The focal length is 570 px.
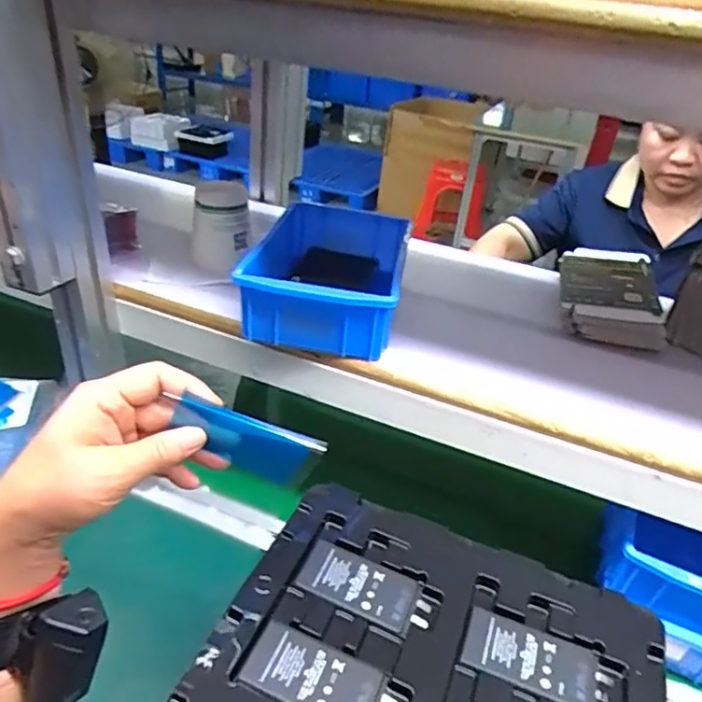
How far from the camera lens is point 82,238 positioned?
487mm

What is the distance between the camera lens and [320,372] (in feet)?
1.632

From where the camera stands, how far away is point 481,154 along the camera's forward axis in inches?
105.82

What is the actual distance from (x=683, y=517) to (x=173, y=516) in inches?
18.23

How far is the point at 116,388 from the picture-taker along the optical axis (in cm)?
31.8

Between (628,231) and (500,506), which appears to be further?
(628,231)

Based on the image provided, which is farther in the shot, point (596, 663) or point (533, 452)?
point (533, 452)

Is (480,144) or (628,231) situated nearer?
(628,231)

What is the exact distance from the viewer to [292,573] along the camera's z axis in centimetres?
41.1

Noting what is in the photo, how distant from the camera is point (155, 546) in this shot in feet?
1.858

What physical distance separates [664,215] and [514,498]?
1.953 ft

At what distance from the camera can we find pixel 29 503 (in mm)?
293

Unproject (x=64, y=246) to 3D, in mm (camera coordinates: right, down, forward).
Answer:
(-246, -90, 493)

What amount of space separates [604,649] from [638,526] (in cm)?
13.7

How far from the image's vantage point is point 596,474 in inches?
17.10

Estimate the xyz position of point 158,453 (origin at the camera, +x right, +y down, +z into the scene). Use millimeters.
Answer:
(-108, 57, 322)

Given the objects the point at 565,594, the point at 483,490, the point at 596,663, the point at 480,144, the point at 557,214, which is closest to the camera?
the point at 596,663

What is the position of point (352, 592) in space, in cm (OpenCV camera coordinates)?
(0.1, 17.0, 40.5)

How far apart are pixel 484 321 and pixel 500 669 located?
0.985ft

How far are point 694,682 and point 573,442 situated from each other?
27.2 centimetres

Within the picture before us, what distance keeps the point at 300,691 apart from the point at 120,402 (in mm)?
204

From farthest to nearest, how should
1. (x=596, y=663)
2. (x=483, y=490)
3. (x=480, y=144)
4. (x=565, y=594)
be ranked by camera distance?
(x=480, y=144) → (x=483, y=490) → (x=565, y=594) → (x=596, y=663)

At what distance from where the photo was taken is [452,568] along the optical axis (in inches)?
16.88
